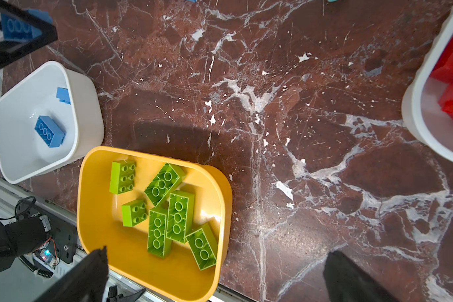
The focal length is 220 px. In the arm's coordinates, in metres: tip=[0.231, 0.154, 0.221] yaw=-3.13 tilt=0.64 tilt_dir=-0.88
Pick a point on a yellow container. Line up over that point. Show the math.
Yellow container: at (174, 276)
Going straight down, the gripper lands at: (280, 176)
Gap right in the picture ≈ -0.139 m
Gap up in the picture ≈ -0.131 m
Picture right, in the arm's axes = (cos(yaw), sin(yaw)) = (cos(-3.13), sin(-3.13)) = (-1.000, -0.012)
Picture up, in the arm's axes = (-sin(yaw), cos(yaw)) = (0.012, -1.000)
Move = gap right × picture right + gap up × picture up = -0.139 × (-1.000, -0.012) + (-0.131) × (0.012, -1.000) = (0.137, 0.133) m
New position = tip + move = (0.231, 0.154) + (0.137, 0.133) = (0.368, 0.287) m
Length of the move = √(0.137² + 0.133²) = 0.191 m
Lined up before moving (within 0.02 m)? 0.191 ≥ 0.02, so no
